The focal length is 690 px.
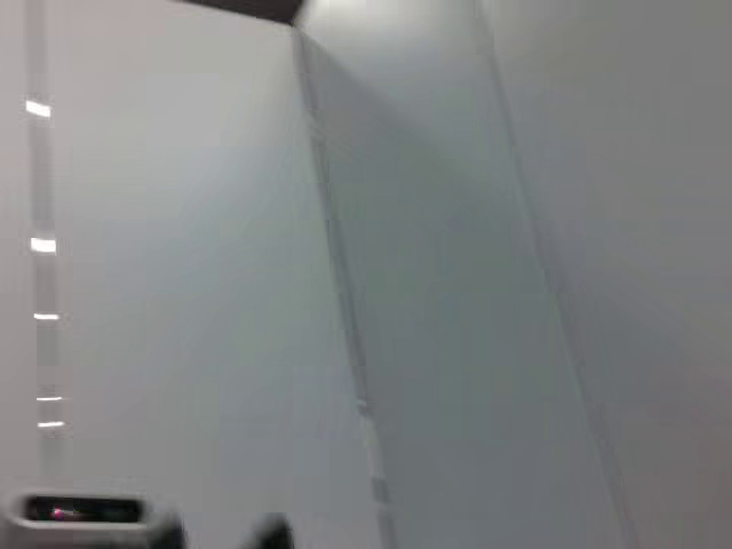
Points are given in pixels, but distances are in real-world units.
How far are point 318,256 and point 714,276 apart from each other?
0.63 m

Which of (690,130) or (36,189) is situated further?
(36,189)

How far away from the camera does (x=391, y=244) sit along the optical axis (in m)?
0.95

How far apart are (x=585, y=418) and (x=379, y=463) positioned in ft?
1.26

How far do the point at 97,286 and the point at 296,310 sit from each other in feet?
0.90

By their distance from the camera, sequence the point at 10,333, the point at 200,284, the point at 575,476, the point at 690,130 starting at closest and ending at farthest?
1. the point at 690,130
2. the point at 575,476
3. the point at 10,333
4. the point at 200,284

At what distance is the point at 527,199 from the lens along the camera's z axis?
737 millimetres

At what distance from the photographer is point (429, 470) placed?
2.874ft

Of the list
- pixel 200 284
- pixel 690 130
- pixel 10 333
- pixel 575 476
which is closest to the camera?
pixel 690 130

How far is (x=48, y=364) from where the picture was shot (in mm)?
821

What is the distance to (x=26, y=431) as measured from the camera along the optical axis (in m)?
0.79

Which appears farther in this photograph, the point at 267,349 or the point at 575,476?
the point at 267,349

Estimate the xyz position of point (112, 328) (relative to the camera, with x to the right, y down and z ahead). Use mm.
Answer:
(-327, 66, 874)

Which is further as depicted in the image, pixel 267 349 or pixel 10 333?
pixel 267 349

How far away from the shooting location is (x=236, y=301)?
0.97m

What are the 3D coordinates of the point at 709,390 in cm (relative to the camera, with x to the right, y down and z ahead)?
(27.0, 9.2, 56.2)

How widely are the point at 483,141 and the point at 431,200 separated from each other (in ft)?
0.37

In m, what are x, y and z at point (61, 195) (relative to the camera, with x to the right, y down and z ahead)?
(-0.402, -0.104, 0.899)

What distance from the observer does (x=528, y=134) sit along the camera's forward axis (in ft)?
2.42

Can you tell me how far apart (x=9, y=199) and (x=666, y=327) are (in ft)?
2.50

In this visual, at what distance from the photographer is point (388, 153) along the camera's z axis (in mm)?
962

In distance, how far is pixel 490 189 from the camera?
2.580 ft

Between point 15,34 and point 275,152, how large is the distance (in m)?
0.39
